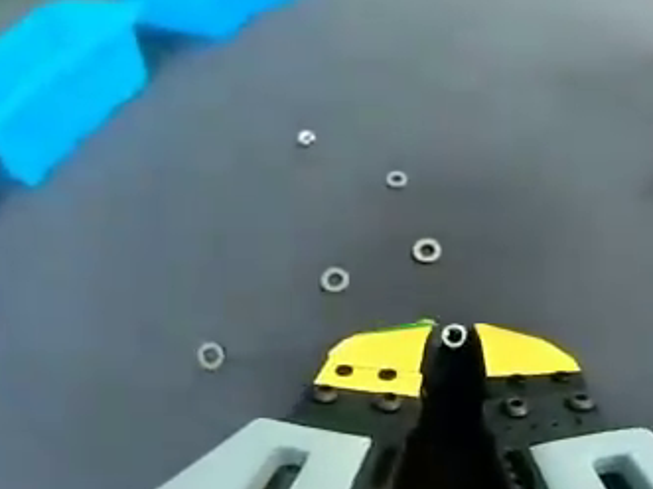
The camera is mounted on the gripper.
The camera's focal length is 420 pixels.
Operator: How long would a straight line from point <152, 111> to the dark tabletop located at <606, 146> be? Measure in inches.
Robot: About 9.7 inches.
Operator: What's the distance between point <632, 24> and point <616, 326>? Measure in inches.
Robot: About 10.7 inches.
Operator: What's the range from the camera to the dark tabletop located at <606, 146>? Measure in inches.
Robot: About 6.3 inches.
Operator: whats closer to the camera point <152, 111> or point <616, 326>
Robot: Point <616, 326>.
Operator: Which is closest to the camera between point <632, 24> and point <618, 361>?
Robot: Point <618, 361>.
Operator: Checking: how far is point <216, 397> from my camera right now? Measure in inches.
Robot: About 5.0 inches.
